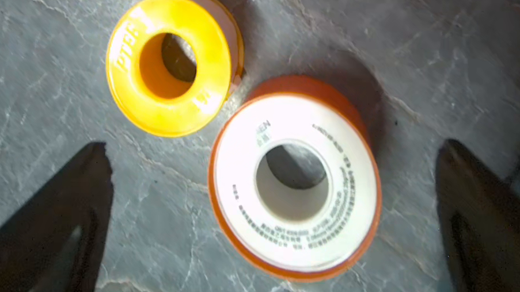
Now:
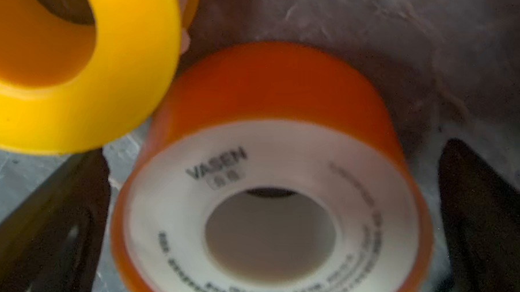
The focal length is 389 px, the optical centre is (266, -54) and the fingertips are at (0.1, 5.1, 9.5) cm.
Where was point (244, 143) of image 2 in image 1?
[268, 117]
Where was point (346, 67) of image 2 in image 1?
[326, 85]
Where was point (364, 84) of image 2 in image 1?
[337, 93]
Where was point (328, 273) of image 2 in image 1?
[329, 210]
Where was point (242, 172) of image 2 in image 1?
[269, 135]
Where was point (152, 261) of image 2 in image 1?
[229, 206]
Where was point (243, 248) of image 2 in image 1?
[280, 198]
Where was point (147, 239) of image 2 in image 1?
[226, 189]
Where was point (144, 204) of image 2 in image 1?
[222, 164]
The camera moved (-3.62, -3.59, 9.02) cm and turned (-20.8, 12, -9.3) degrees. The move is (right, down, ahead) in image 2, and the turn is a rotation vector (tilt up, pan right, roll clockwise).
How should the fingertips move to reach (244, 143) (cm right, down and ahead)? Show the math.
Same point in image 1: (268, 117)
Lens distortion: small
Corrected for the turn = (268, 117) rotated by (20.8, -12, 9.3) degrees = (173, -40)
Shift in y = -40 − 143 = -183 px
Pixels from centre = -40 − (-54) = 14 px
Depth = (focal length × move down − pixels from centre × move ahead) / shift = (389 × (-3.59) − 14 × 9.02) / (-183) = (-1396.51 − 126.28) / (-183) = -1522.79 / (-183) = 8.3 cm
Right of the camera ≈ -0.5 cm
Down from the camera ≈ 4.0 cm
From the fingertips = (right, down, depth) − fingertips = (-0.5, 4.0, 8.3) − (0.1, 5.1, 9.5) = (-0.6, -1.1, -1.2) cm
Between the fingers? maybe
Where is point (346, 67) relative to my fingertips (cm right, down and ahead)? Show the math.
Same point in image 1: (326, 85)
Lens distortion: small
Corrected for the turn = (326, 85) rotated by (20.8, -12, 9.3) degrees = (232, -61)
Shift in y = -61 − 67 = -128 px
Pixels from centre = -61 − (-54) = -7 px
Depth = (focal length × move down − pixels from centre × move ahead) / shift = (389 × (-3.59) − (-7) × 9.02) / (-128) = (-1396.51 − (-63.14)) / (-128) = -1333.37 / (-128) = 10.4 cm
Right of the camera ≈ 2.2 cm
Down from the camera ≈ 3.1 cm
From the fingertips = (right, down, depth) − fingertips = (2.2, 3.1, 10.4) − (0.1, 5.1, 9.5) = (2.1, -2.0, 0.9) cm
Between the fingers? no
